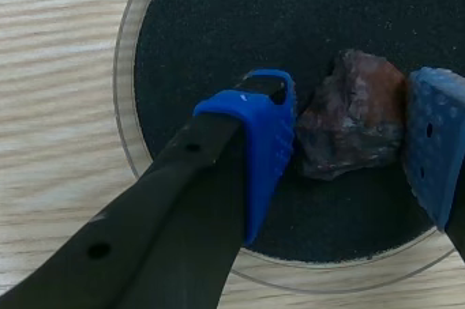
**the mineral at column 349, row 131 how wide**
27 millimetres

**Length of the straight line joining the mineral at column 349, row 131 and the iron filings at column 310, row 2?**
35 millimetres

**Estimate the distance from the camera to the iron filings at column 310, row 2.**
122 millimetres

